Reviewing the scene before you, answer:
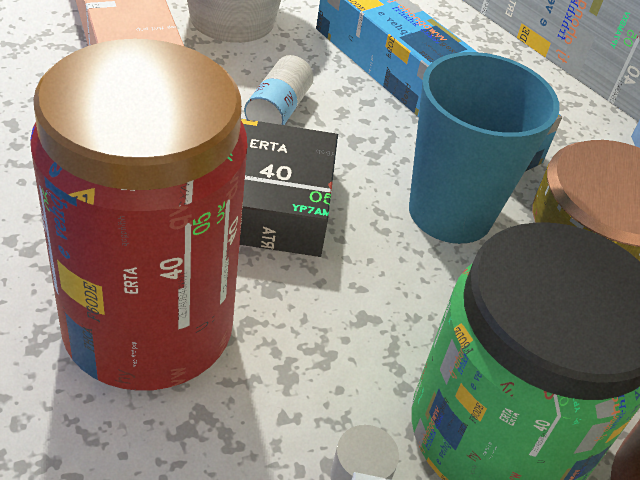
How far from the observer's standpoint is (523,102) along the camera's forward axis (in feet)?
1.440

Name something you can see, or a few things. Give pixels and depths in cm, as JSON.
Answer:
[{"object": "jar", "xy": [533, 358], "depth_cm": 28.3}]

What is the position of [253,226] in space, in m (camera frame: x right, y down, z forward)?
(-0.034, -0.007, 0.425)

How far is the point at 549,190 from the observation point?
0.454m

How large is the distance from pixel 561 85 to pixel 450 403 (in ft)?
1.081

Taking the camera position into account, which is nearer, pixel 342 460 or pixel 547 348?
pixel 547 348

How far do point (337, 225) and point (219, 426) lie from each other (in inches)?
5.54

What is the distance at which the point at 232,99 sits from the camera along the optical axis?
0.300 meters

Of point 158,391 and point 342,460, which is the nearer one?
point 342,460

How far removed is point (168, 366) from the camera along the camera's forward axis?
1.159ft

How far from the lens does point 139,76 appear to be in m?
0.302

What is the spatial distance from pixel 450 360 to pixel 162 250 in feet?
0.382

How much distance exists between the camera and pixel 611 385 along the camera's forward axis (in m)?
0.283

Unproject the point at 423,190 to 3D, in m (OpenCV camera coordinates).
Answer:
(0.055, -0.026, 0.442)

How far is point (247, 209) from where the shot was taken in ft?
1.368

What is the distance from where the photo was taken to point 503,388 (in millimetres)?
295

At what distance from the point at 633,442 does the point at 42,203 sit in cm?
26.1

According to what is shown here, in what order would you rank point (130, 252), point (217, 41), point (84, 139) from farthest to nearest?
point (217, 41) → point (130, 252) → point (84, 139)
